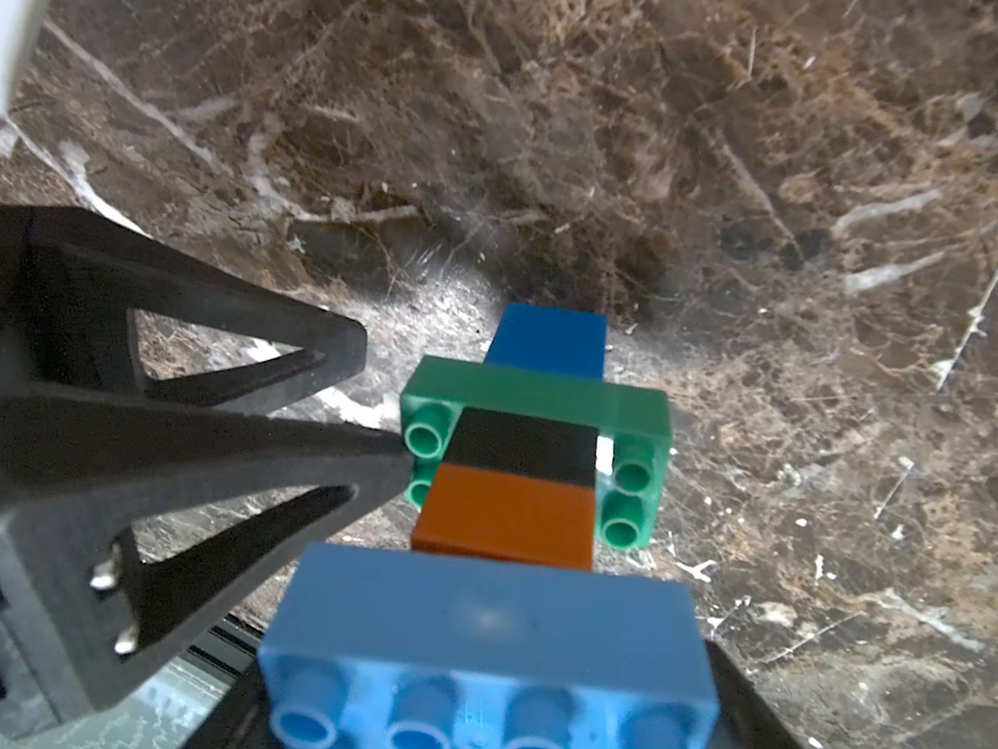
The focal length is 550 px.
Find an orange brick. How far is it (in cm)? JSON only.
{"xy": [491, 515], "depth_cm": 10.3}
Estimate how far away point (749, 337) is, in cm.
16.8
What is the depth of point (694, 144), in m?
0.147
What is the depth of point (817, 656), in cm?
22.0
